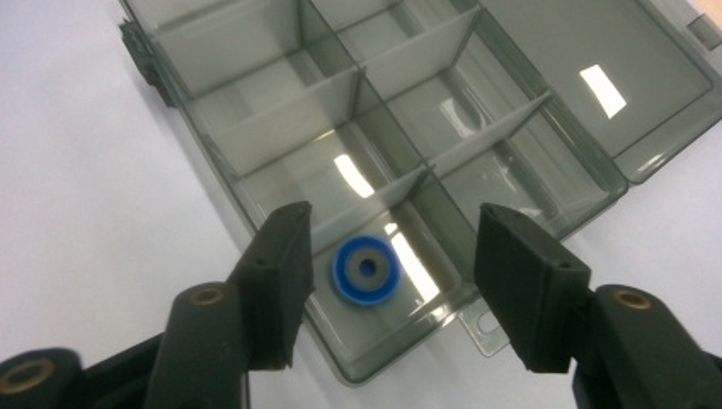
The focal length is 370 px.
deeper object, the spot at x=566, y=128 vs the spot at x=700, y=33: spot at x=700, y=33
camera depth of the spot at x=109, y=79 (centimeters): 17.9
distance camera to the spot at x=504, y=161 (centimeters): 18.4
nearest to cam (the spot at x=424, y=304|the spot at x=695, y=172): spot at x=424, y=304
range to the spot at x=230, y=264 (centimeters): 16.0
